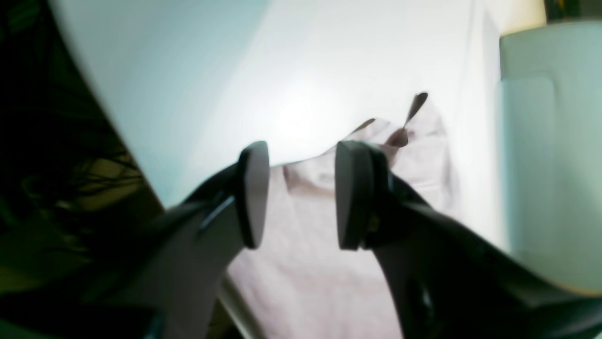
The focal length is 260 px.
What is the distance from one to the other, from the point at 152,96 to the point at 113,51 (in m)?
0.032

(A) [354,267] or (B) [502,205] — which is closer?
(A) [354,267]

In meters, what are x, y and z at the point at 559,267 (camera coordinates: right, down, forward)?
(0.750, 0.282, 0.742)

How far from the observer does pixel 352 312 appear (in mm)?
297

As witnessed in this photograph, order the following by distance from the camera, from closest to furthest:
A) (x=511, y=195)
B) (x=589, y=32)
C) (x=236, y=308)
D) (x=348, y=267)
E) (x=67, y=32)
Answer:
1. (x=67, y=32)
2. (x=236, y=308)
3. (x=348, y=267)
4. (x=589, y=32)
5. (x=511, y=195)

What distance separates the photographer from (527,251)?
787 millimetres

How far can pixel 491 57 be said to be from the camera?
54.7cm

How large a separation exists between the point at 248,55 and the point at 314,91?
72 mm

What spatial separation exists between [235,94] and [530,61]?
73.6 cm

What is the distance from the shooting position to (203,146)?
7.38 inches

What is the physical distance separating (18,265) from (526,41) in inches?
51.96

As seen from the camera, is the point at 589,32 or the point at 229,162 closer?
the point at 229,162

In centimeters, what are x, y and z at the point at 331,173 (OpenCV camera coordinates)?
(2.6, 0.2, 26.8)

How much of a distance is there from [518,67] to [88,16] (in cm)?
81.5

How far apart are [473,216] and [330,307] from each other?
0.403 metres

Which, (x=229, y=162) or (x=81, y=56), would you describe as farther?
(x=229, y=162)

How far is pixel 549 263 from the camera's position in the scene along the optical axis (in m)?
0.757

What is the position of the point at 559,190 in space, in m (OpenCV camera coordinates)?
(0.668, 0.049, 0.663)

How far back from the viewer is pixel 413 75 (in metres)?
0.360

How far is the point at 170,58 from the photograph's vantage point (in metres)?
0.171

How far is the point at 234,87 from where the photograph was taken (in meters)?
0.200

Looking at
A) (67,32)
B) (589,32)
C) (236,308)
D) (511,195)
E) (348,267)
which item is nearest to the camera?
(67,32)

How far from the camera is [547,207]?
69.7 centimetres
